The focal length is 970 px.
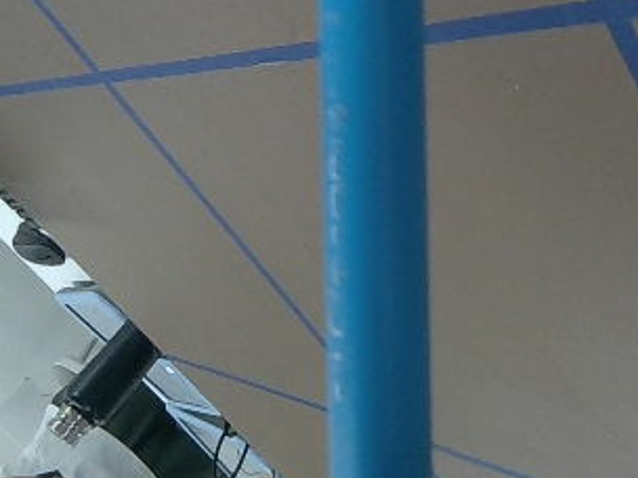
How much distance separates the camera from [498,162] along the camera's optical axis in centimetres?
44.9

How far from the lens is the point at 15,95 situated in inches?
30.91

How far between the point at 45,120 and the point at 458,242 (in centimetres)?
41.2

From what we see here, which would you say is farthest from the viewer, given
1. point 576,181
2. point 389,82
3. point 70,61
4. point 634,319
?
point 70,61

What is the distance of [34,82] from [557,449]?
1.531 ft

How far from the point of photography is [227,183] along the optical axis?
659 mm

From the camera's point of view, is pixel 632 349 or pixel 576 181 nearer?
pixel 576 181

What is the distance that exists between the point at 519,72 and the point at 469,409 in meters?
0.359

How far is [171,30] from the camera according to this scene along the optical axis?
0.542 m

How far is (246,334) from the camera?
892 mm

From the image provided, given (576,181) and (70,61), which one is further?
(70,61)

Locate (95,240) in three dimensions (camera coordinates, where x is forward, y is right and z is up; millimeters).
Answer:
(960, -222, -1)

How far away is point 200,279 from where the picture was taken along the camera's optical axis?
2.796 feet

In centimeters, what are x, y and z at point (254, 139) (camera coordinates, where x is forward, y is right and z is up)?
(58.3, -3.9, 6.0)

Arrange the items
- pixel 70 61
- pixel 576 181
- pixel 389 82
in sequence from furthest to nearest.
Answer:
pixel 70 61 > pixel 576 181 > pixel 389 82

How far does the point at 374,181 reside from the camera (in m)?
0.127

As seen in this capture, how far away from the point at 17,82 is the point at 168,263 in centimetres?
21.0

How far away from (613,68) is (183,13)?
0.822ft

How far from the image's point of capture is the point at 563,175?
0.427 meters

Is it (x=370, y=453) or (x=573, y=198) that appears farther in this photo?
(x=573, y=198)

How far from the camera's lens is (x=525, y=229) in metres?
0.479

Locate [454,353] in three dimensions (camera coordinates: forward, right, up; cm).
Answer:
(64.4, 8.9, -7.5)

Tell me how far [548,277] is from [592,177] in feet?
0.312
